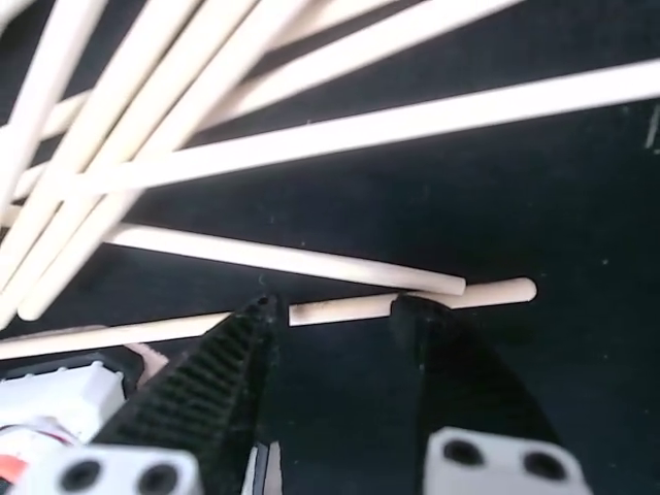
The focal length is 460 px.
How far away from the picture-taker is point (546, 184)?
0.101 metres

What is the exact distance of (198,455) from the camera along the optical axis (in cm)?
7.9

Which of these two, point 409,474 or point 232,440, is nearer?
point 232,440

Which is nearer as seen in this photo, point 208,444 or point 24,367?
point 208,444

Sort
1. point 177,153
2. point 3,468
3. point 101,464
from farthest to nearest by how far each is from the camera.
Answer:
point 3,468
point 177,153
point 101,464

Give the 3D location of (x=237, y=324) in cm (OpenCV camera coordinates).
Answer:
(-2.5, 1.9, 11.4)

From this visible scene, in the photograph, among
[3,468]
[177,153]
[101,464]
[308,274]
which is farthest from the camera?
[3,468]

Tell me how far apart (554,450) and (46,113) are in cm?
11.9

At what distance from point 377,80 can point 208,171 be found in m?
0.040

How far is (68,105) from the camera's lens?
0.347 ft

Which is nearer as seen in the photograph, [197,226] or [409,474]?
[197,226]

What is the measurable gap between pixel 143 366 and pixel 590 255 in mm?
138

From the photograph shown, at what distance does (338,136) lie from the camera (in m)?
0.091

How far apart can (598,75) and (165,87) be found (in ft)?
0.266

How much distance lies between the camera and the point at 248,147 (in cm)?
9.5

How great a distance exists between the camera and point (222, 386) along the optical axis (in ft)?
0.311

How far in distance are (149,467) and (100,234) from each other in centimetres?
6.4

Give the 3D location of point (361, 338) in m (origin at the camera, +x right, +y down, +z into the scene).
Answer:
(0.006, 0.026, 0.135)

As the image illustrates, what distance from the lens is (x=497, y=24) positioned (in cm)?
8.6

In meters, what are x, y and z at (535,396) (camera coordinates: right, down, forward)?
(0.058, 0.044, 0.139)

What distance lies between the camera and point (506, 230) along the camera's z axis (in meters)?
0.109

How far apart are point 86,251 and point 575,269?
12.2 centimetres

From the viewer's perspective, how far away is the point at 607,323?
0.394 feet
